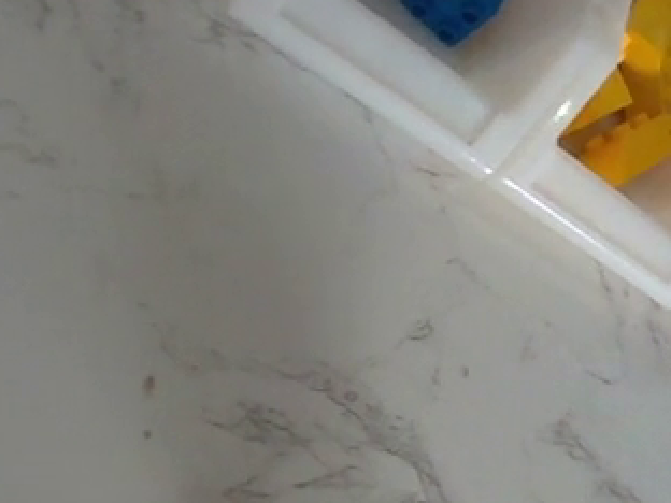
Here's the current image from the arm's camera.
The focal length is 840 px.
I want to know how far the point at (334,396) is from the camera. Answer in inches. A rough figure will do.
12 in

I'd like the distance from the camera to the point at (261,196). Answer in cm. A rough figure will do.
32 cm

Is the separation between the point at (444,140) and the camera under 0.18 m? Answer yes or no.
no

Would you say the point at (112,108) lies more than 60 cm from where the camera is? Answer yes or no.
no

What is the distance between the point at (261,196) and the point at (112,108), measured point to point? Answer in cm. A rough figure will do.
6 cm

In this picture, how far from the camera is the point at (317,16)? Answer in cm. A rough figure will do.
31 cm

